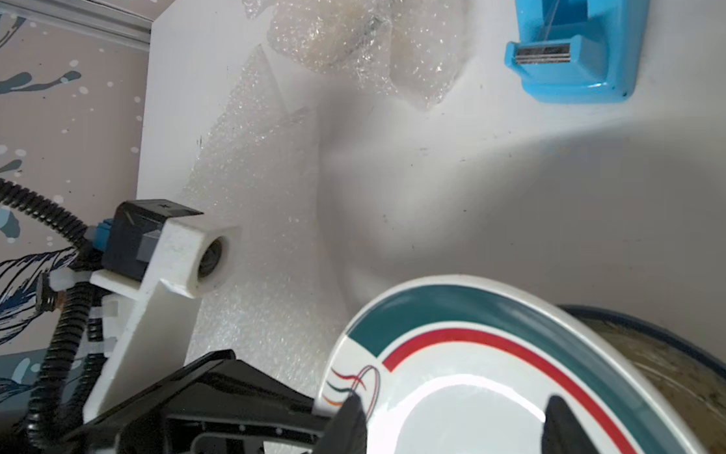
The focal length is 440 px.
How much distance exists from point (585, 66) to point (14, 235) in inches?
31.34

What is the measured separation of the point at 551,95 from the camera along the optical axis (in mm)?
188

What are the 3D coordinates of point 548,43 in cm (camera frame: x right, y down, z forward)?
(7.4, -6.9, 16.0)

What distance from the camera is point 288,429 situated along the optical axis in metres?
0.212

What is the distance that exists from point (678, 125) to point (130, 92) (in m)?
0.836

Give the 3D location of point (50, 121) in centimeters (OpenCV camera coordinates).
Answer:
(-45.0, -15.2, 73.9)

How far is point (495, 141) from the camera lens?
0.747 feet

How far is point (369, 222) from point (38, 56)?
0.674m

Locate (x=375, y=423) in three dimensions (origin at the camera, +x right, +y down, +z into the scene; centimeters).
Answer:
(0.8, 8.0, 20.9)

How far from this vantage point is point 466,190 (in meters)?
0.243

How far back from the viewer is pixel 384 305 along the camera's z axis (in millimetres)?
187

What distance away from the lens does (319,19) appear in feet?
1.009

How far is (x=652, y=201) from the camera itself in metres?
0.163

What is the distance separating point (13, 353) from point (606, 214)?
79.8cm

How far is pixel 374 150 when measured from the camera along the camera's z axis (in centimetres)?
30.8

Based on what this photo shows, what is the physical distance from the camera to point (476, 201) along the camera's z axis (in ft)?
0.779

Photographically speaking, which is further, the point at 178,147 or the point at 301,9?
the point at 178,147

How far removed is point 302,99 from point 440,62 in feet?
0.526

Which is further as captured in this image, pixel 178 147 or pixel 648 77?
pixel 178 147

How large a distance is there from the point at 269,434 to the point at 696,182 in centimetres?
20.4

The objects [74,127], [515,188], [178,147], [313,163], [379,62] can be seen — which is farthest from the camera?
[74,127]

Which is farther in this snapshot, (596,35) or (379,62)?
(379,62)

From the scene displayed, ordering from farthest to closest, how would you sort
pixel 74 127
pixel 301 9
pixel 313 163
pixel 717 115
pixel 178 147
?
1. pixel 74 127
2. pixel 178 147
3. pixel 313 163
4. pixel 301 9
5. pixel 717 115
